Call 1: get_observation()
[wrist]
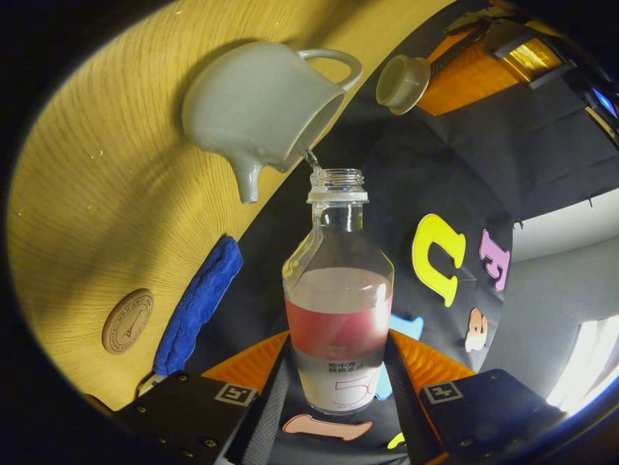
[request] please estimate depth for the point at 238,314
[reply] 18.5 inches
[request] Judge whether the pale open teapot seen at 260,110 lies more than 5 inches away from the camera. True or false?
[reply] false
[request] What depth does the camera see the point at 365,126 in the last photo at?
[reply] 26.6 inches
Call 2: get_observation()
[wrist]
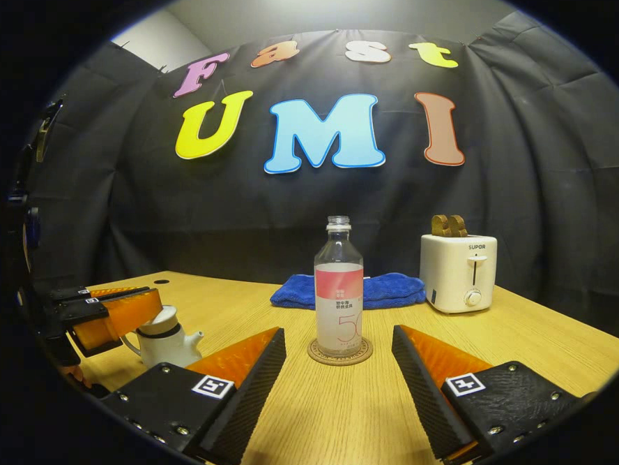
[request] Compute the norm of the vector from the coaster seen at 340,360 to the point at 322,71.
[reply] 35.6 inches
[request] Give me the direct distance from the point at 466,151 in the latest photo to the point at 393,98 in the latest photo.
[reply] 11.8 inches
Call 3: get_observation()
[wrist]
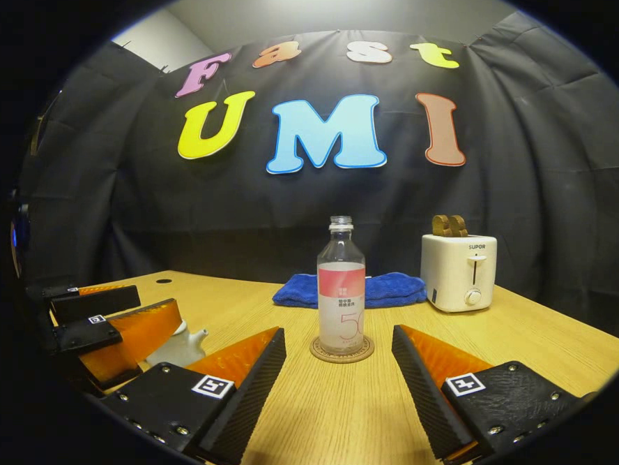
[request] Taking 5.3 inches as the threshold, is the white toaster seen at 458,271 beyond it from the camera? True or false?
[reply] true
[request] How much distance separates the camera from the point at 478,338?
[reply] 8.5 inches
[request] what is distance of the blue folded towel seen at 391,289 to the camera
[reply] 17.1 inches
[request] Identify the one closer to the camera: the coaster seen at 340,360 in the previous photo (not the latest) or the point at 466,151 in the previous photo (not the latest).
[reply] the coaster seen at 340,360 in the previous photo (not the latest)
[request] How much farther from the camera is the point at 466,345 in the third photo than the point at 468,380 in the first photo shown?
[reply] 6.2 inches
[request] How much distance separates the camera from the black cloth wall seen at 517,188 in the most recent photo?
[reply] 18.3 inches
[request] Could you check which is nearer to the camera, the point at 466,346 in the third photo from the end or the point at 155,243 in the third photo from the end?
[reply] the point at 155,243 in the third photo from the end
